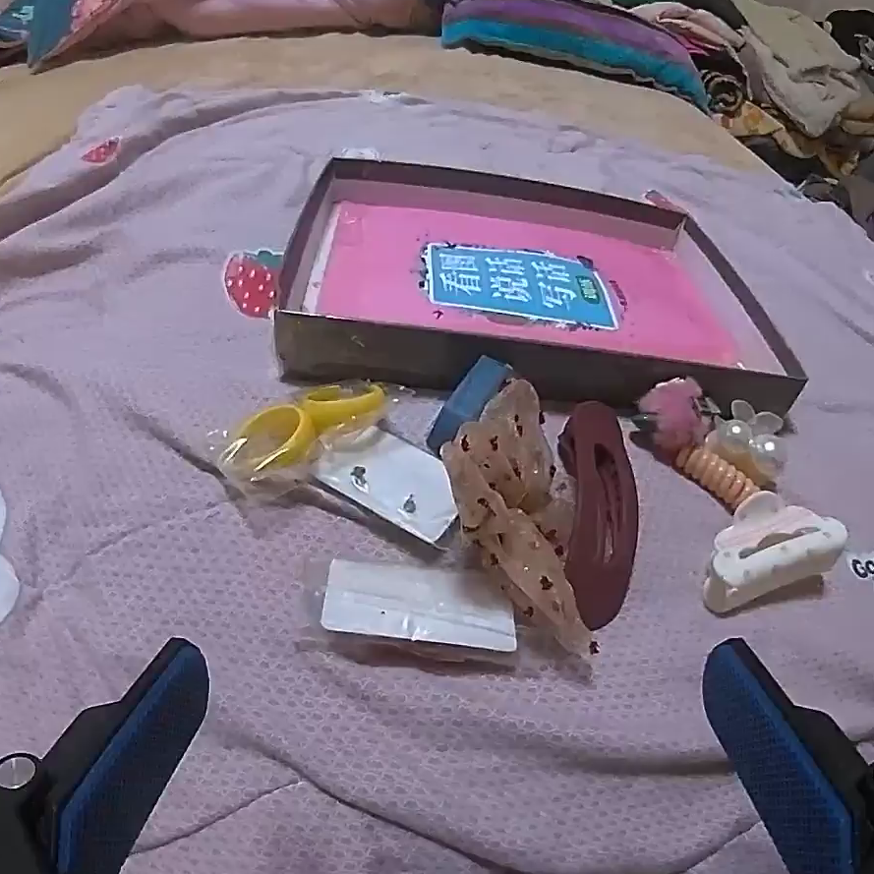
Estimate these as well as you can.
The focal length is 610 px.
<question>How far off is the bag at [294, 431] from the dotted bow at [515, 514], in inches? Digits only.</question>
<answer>4.0</answer>
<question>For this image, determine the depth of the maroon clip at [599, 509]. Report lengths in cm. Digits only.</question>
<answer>24.9</answer>
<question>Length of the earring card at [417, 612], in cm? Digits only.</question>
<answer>7.0</answer>
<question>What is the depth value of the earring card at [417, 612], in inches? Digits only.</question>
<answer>8.4</answer>
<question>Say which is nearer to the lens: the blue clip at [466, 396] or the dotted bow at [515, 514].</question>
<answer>dotted bow</answer>
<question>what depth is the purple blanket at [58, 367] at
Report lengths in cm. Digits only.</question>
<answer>27.4</answer>
